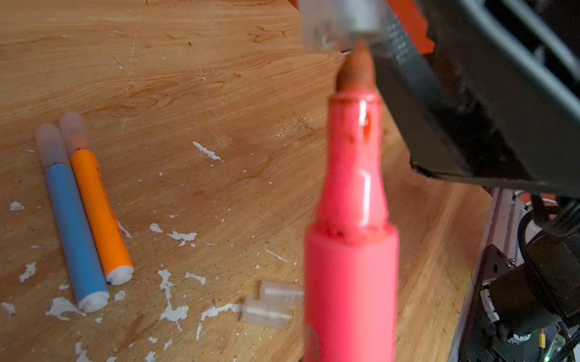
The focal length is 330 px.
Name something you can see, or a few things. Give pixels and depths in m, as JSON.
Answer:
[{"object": "blue pen", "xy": [73, 228], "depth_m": 0.232}]

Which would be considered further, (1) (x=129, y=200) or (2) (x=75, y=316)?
(1) (x=129, y=200)

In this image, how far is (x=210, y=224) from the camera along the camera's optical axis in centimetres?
28.6

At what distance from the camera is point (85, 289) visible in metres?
0.213

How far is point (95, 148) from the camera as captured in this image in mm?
287

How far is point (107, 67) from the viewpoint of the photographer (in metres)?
0.344

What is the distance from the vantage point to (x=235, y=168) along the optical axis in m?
0.333

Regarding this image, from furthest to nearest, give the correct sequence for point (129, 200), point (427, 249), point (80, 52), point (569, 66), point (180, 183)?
point (427, 249) > point (80, 52) > point (180, 183) > point (129, 200) > point (569, 66)

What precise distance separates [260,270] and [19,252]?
0.150 m

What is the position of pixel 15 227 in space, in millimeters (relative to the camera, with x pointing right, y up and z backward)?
(-167, -27, -232)

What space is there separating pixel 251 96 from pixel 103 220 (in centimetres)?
22.2

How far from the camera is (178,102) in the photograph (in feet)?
1.165

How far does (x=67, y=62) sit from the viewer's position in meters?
0.328

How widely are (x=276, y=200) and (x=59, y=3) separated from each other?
28.4 cm

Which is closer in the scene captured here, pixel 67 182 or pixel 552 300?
pixel 67 182

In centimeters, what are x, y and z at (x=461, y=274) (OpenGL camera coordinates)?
(21.0, -10.6, -37.8)

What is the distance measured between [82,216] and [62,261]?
2.8 centimetres

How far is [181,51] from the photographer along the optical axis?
1.331 feet
